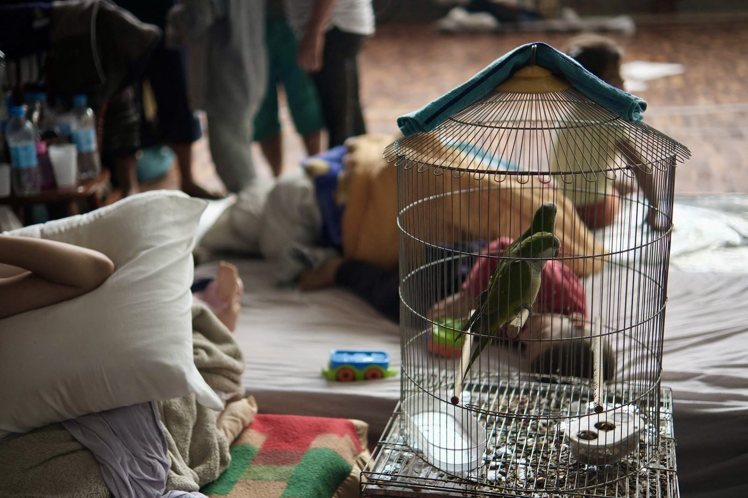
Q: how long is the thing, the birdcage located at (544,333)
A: 0.59 m
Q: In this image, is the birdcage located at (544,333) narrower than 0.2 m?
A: no
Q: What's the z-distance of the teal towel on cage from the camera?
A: 1.40 m
